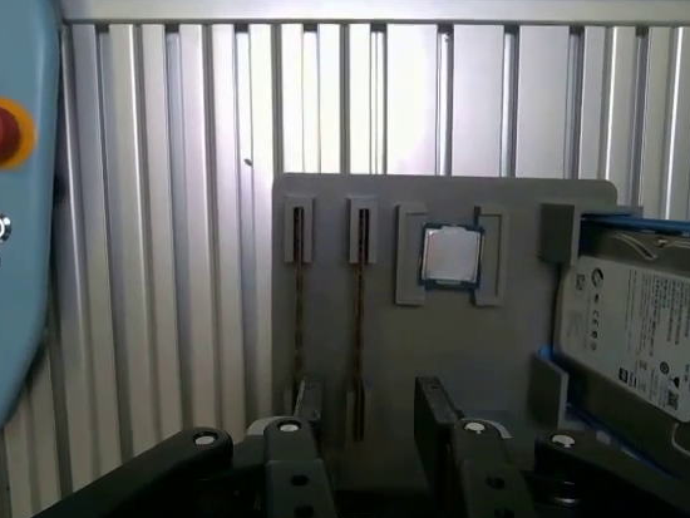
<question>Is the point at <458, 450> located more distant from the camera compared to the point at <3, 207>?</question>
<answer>No</answer>
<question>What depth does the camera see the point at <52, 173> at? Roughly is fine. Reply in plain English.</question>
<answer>Estimated at 0.26 m.</answer>
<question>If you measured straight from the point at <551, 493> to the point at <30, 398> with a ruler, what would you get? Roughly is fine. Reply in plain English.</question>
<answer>The distance is about 0.31 m.</answer>
